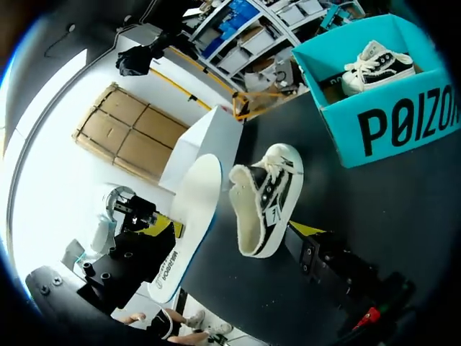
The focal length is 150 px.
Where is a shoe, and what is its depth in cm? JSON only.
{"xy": [264, 192], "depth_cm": 25.3}
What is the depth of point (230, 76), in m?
2.003
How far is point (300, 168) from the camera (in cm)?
29.4
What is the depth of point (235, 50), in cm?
158.1
